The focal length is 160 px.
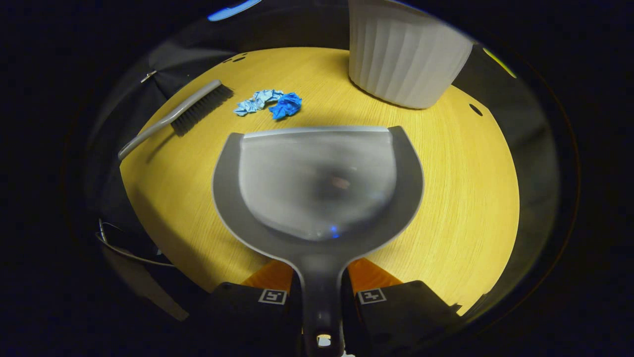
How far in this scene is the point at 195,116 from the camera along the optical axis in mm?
202

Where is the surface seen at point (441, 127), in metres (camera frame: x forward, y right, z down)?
(0.192, 0.208, -0.106)

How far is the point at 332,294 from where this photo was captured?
82mm

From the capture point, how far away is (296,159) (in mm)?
175

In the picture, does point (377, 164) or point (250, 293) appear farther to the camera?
point (377, 164)

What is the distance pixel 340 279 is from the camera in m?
0.089

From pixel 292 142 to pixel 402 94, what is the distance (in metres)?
0.182

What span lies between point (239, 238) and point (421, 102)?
30.5cm

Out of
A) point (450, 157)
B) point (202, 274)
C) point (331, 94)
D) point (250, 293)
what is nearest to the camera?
point (250, 293)

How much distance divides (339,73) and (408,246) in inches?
14.26

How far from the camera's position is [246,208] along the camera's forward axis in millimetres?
157

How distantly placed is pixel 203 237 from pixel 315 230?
134mm

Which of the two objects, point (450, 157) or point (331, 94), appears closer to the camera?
point (450, 157)

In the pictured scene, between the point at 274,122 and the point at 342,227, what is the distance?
174 mm

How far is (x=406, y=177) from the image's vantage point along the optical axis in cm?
14.9

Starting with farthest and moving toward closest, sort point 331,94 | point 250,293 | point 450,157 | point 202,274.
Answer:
point 331,94 → point 450,157 → point 202,274 → point 250,293

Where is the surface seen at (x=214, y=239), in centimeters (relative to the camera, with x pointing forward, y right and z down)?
(14.1, -11.7, 7.2)

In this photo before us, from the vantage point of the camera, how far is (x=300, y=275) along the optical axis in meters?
0.092

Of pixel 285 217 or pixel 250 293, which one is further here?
pixel 285 217

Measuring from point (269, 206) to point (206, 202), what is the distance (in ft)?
0.278

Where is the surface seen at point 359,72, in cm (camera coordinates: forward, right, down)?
(18.9, 6.6, -20.0)

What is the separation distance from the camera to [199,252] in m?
0.133

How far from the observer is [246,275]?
126 millimetres
